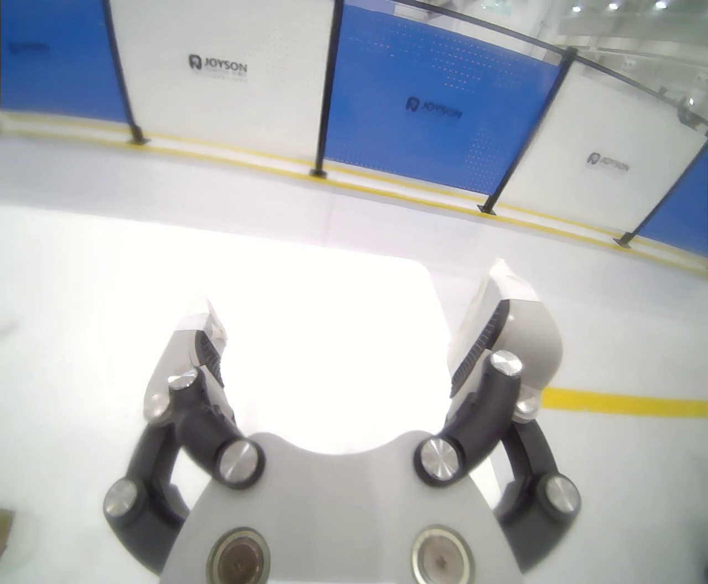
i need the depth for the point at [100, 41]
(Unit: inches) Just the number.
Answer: 33.3
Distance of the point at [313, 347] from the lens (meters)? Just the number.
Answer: 0.318
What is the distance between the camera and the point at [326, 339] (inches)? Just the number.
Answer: 12.9
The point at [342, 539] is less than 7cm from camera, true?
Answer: Yes
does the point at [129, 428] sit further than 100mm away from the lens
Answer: Yes
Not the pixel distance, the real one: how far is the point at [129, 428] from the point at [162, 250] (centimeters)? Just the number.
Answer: 26.0
